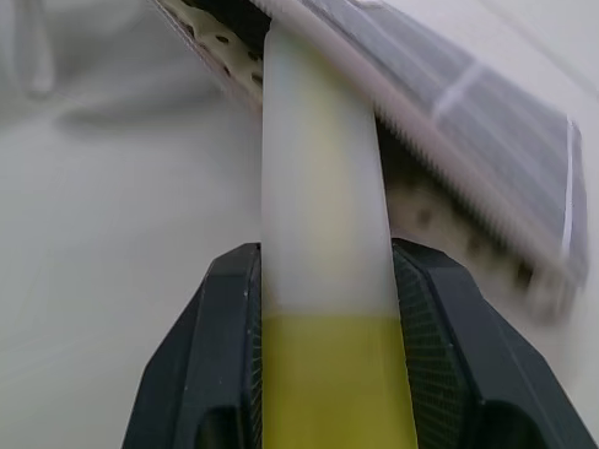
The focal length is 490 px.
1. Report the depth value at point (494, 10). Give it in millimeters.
268
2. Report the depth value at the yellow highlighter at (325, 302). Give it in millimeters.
81
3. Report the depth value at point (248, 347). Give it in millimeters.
63
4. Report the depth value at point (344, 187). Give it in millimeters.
93
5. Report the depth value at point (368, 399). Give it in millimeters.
75
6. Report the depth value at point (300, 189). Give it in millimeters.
92
